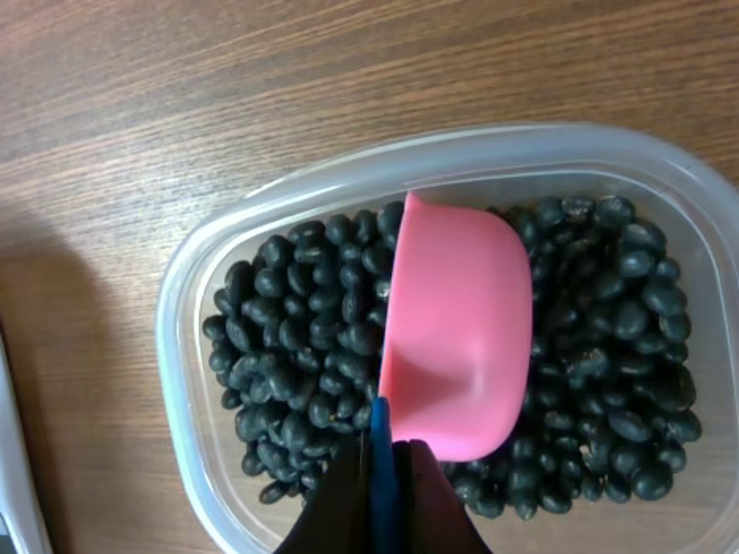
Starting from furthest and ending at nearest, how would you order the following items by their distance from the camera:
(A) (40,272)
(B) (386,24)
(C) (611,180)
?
(A) (40,272) > (B) (386,24) > (C) (611,180)

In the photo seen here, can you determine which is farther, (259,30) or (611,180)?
(259,30)

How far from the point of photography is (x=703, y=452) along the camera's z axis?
0.563ft

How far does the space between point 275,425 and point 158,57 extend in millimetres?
177

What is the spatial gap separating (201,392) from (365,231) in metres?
0.07

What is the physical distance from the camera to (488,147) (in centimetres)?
11.8

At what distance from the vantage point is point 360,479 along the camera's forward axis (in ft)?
0.25

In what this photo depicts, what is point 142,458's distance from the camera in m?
0.27

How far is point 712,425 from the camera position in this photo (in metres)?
0.17

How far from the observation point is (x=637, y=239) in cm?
13.4

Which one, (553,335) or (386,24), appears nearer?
(553,335)

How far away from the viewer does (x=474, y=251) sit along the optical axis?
0.13 metres

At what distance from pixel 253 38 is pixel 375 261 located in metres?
0.13

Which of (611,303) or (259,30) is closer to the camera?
(611,303)

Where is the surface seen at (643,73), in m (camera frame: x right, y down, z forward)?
(0.091, -0.068, 0.166)

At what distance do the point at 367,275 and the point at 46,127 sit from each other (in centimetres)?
21.6

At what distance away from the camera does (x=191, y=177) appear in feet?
0.77

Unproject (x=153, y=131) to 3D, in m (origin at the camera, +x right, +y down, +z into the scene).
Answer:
(-0.100, -0.067, 0.240)

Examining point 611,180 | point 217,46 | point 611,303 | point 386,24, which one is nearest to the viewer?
point 611,180

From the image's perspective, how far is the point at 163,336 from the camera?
15.5cm

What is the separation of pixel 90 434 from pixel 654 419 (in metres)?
0.27

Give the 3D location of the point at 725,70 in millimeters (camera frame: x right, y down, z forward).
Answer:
(113, -66, 157)

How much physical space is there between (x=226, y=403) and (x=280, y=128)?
11.5cm
